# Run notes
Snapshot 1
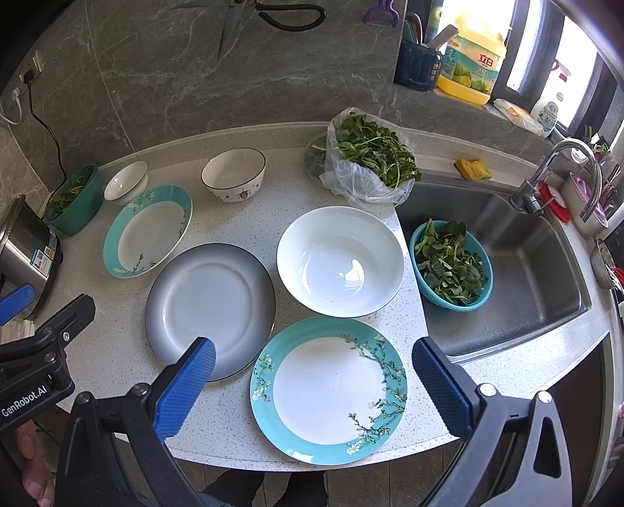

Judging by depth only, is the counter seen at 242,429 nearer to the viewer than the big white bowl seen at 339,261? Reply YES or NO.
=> YES
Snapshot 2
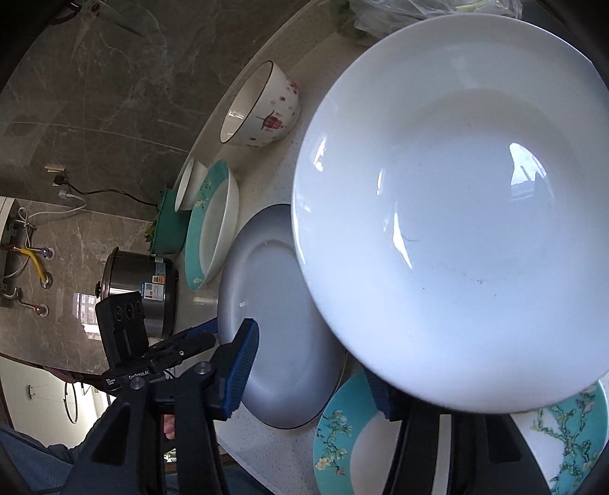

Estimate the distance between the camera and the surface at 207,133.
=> ~41.9 cm
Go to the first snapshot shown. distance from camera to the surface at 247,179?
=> ~48.7 cm
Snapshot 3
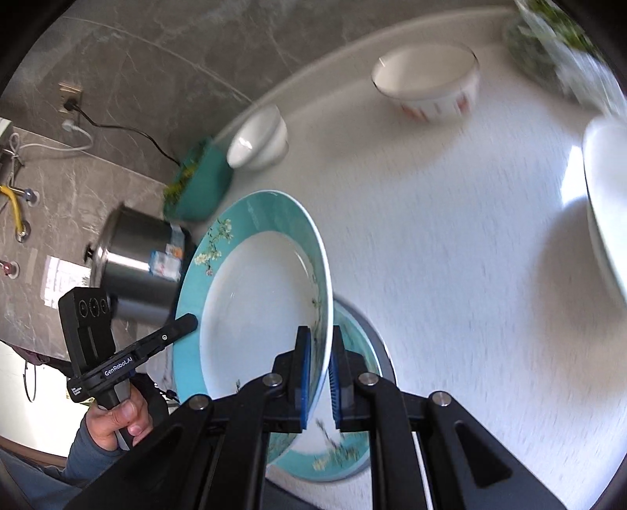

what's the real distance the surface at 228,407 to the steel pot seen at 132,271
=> ~45.0 cm
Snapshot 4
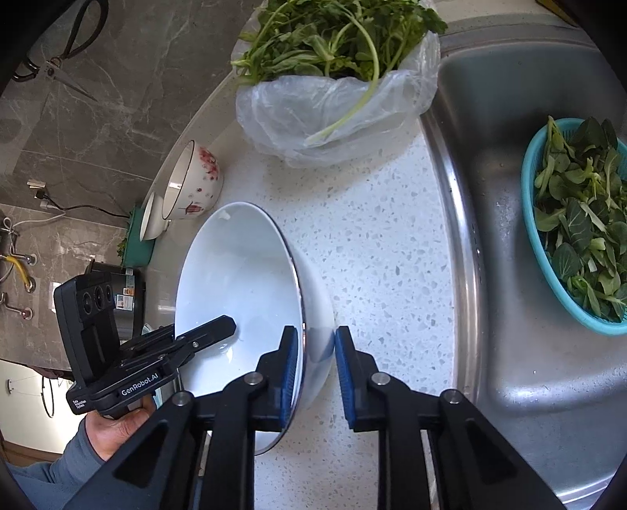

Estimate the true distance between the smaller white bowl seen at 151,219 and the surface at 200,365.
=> ~39.0 cm
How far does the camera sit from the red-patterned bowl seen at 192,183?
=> ~24.9 cm
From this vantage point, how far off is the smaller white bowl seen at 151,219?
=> ~41.9 cm
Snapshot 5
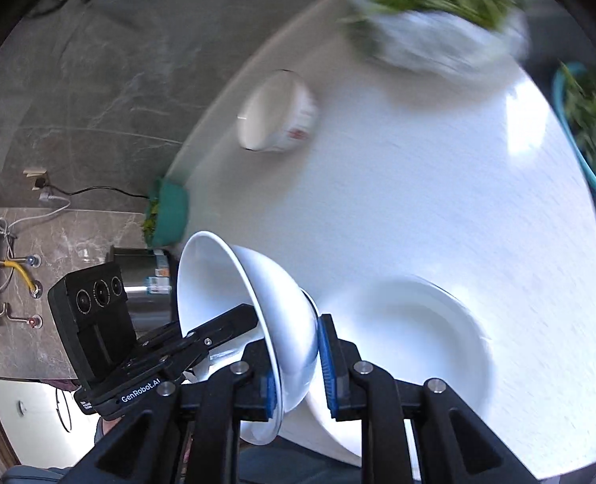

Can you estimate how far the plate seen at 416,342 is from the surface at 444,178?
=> ~14.0 cm
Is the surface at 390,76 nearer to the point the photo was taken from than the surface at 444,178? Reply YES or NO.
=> NO
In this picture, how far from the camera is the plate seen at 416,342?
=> ~18.1 cm
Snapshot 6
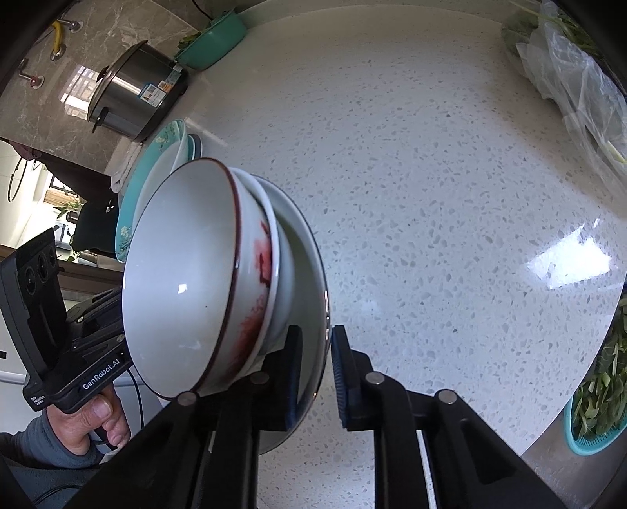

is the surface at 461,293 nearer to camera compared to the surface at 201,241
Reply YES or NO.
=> YES
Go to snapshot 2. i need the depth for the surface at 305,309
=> ~17.7 cm
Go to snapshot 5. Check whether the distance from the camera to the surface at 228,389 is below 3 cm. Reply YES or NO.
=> NO
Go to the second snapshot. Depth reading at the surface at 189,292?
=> ~45.2 cm
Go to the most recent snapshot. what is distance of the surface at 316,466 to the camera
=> ~12.2 cm
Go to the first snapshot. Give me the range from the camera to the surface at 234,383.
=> ~30.8 cm
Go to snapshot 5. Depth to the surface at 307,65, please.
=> ~28.4 cm
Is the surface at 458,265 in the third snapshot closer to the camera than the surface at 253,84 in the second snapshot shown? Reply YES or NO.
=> YES
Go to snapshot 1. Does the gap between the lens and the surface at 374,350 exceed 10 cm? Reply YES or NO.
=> YES
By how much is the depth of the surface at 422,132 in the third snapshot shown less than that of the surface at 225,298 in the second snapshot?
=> 6.7 cm
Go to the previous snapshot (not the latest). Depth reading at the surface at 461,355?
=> ~14.9 cm
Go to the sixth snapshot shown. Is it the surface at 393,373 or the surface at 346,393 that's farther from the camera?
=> The surface at 393,373
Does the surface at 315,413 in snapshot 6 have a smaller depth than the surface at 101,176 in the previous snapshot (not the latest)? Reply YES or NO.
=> YES
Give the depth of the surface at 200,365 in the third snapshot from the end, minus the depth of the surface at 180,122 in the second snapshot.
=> -19.3 cm
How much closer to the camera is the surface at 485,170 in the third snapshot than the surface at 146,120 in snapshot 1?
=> 26.1 cm
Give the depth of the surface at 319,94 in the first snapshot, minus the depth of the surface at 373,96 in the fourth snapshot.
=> 34.9 cm
